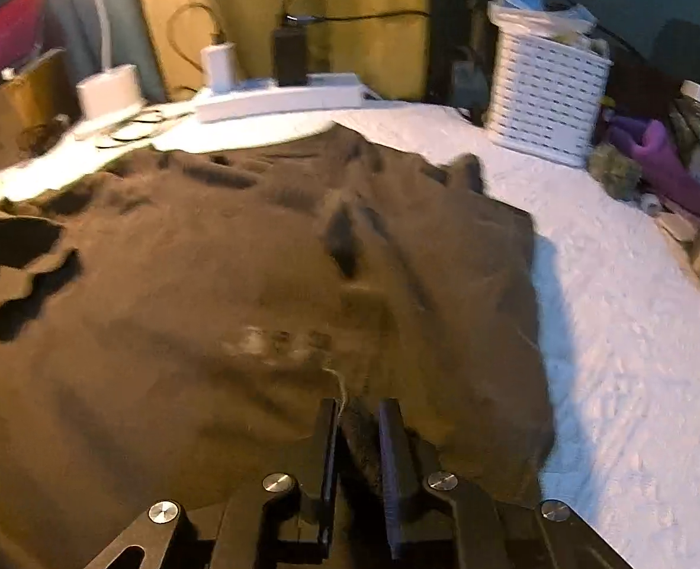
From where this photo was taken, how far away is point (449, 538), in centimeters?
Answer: About 5.7 cm
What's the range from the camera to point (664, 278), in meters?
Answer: About 0.184 m
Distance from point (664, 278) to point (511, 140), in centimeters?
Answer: About 18.3 cm
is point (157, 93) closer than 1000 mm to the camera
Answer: Yes
